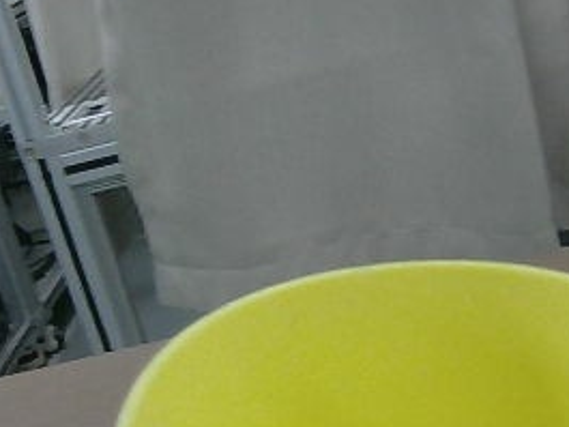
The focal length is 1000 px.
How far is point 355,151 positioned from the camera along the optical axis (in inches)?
41.53

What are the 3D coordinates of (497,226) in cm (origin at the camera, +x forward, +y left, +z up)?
(101.8, -21.9, -1.3)

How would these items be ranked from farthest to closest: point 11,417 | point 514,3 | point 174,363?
point 514,3, point 11,417, point 174,363

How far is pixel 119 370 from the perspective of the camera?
465 millimetres

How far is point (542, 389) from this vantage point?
0.140 metres

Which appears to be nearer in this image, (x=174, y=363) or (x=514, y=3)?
(x=174, y=363)

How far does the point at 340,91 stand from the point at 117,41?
0.234 m

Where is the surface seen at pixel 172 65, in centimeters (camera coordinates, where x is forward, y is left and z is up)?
(102.4, 11.4, 15.2)

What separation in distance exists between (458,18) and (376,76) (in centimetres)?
11.0

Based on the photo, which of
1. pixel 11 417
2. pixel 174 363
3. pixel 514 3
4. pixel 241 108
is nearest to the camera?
pixel 174 363

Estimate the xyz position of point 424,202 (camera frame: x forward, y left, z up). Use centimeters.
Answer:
(105.7, -14.9, 1.1)

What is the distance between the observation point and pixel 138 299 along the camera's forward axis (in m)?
1.198

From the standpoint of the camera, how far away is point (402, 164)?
104.8 centimetres

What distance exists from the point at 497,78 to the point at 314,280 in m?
0.850

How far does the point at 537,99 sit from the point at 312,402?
0.913 meters

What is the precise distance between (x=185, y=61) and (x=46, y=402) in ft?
2.015

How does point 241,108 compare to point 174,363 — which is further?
point 241,108

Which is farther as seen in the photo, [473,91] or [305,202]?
[305,202]

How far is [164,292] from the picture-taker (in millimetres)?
1116

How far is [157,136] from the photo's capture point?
1.046m

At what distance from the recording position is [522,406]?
0.142m

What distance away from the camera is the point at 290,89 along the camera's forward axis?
3.396 ft
